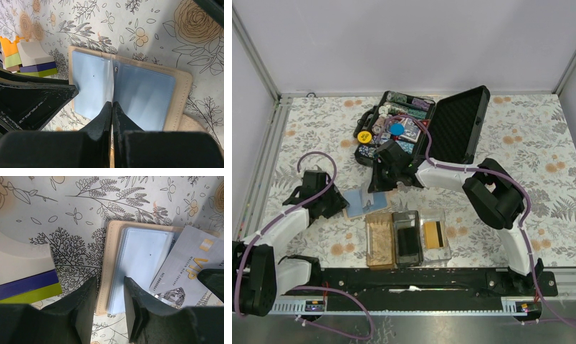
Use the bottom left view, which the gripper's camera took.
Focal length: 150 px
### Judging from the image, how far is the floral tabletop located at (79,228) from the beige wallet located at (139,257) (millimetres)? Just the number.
64

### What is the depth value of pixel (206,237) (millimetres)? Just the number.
145

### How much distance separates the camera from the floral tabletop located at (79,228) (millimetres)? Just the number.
127

